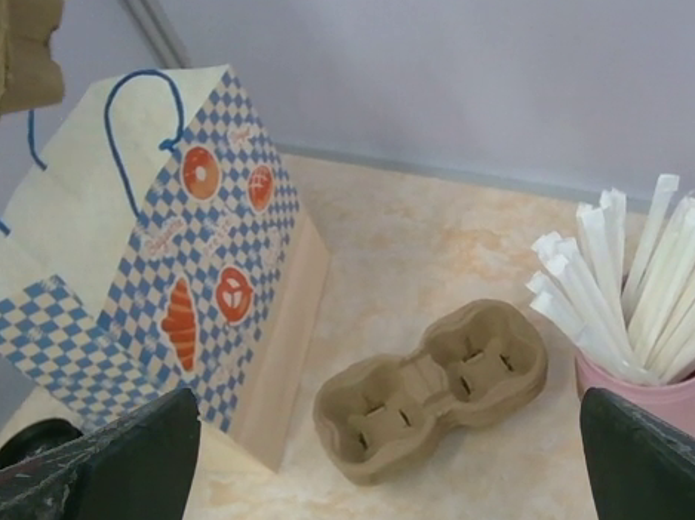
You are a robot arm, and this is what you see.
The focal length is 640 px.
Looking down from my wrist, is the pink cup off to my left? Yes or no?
no

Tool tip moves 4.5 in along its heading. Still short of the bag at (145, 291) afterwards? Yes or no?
yes

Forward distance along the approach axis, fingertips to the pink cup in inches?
The forward distance from the fingertips along the gripper's axis to the pink cup is 6.3 in.

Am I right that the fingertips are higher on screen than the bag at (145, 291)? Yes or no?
No.

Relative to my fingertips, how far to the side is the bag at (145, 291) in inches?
To line the gripper up with the bag at (145, 291), it needs to move 7.4 in to the left.

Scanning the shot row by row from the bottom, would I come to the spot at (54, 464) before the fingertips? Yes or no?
Yes.

